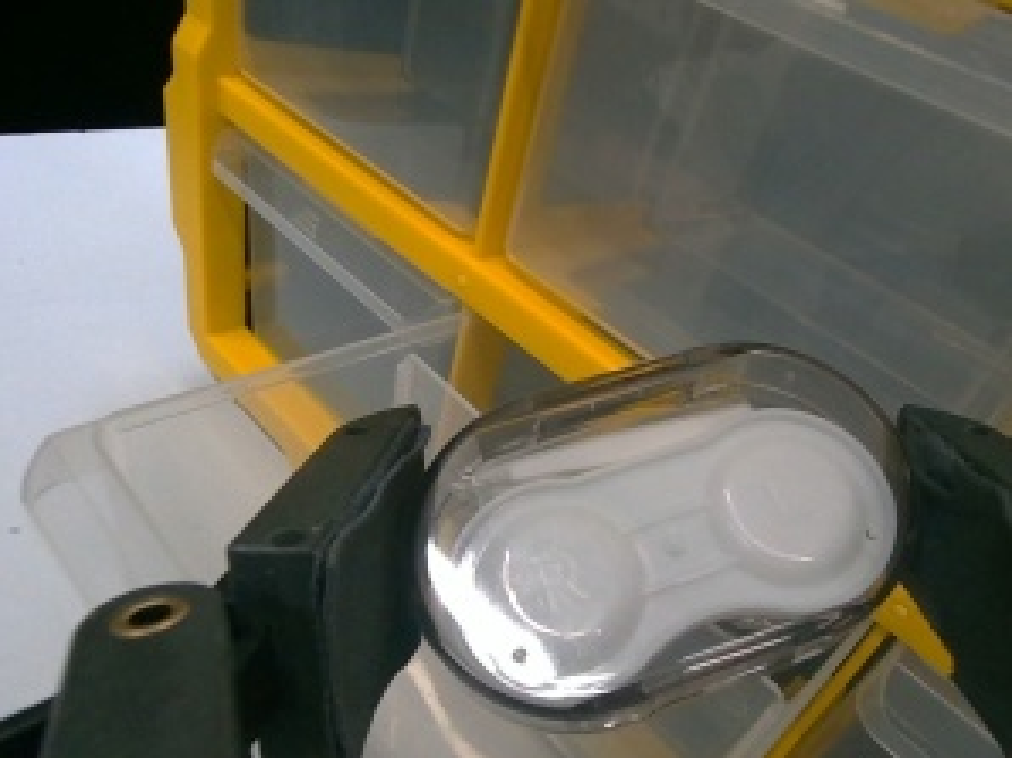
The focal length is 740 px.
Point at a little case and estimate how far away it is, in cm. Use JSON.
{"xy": [660, 528], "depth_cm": 7.5}
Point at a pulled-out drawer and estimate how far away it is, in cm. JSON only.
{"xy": [198, 467], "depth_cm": 26.2}
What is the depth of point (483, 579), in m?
0.073
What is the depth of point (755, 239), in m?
0.137
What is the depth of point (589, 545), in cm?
7.3
